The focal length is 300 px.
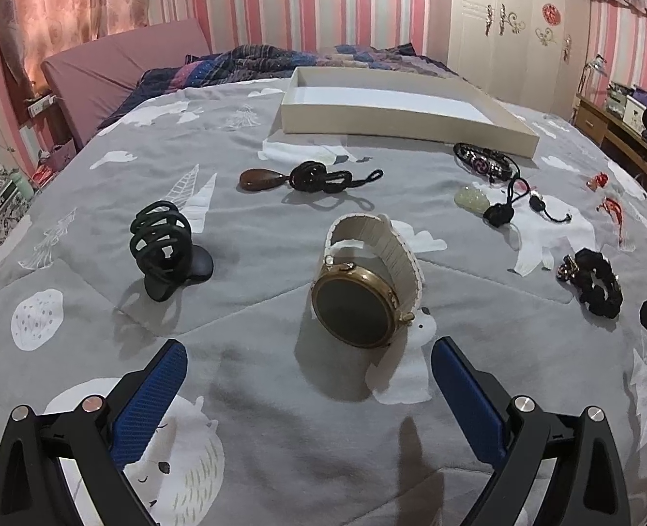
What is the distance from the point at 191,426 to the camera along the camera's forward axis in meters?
0.11

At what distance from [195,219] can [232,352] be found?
113 mm

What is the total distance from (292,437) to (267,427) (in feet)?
0.04

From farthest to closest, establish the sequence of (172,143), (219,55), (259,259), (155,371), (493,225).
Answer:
1. (219,55)
2. (172,143)
3. (493,225)
4. (259,259)
5. (155,371)

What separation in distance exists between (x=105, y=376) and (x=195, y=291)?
75mm

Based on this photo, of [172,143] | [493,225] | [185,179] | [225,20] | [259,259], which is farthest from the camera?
[225,20]

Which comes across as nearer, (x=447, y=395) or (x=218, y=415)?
(x=447, y=395)

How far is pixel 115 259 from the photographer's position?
6.95 inches

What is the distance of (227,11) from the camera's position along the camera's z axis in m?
2.01

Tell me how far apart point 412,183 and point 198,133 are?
25.4 cm

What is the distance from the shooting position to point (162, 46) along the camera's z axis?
1.56 metres

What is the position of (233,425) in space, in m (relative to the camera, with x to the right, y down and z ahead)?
(-0.038, 0.072, 0.113)

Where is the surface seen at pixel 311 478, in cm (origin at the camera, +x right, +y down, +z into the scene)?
(-0.3, 8.7, 9.8)

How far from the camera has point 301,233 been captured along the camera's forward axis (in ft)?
0.65

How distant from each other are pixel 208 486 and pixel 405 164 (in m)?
0.28

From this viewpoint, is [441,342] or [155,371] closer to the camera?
[155,371]

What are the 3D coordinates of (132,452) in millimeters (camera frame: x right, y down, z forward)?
(-53, 55, 59)

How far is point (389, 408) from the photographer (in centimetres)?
12.1

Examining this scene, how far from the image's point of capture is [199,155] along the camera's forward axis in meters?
0.28

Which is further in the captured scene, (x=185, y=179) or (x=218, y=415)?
(x=185, y=179)

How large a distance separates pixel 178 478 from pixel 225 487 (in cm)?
2.2

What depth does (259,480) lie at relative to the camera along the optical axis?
0.10 meters

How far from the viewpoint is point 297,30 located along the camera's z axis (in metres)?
2.23
